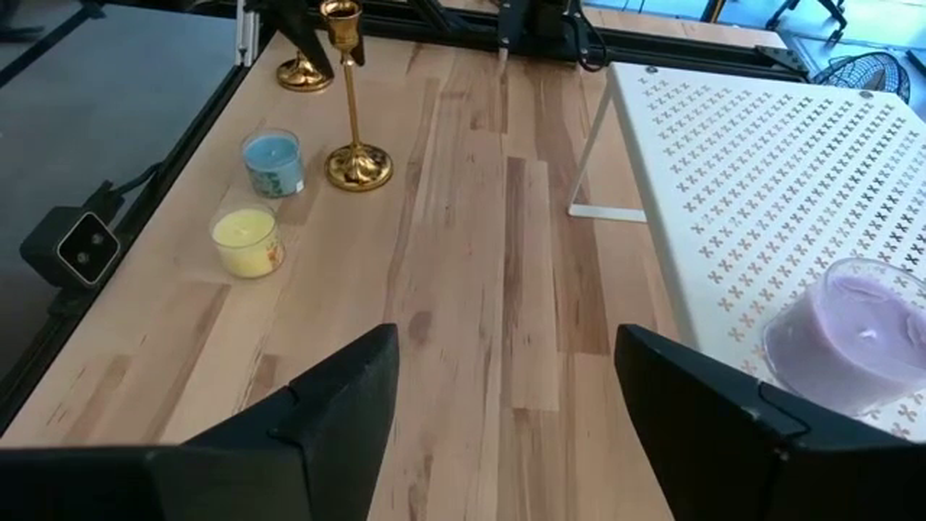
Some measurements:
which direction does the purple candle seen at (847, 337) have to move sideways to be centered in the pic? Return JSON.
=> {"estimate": "left"}
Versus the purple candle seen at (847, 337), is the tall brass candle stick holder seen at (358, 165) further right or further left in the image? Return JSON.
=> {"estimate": "left"}
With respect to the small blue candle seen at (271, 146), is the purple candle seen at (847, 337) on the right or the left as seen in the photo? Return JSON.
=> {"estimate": "right"}
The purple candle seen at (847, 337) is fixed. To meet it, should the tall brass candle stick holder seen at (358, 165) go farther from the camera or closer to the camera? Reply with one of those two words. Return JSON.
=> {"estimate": "closer"}
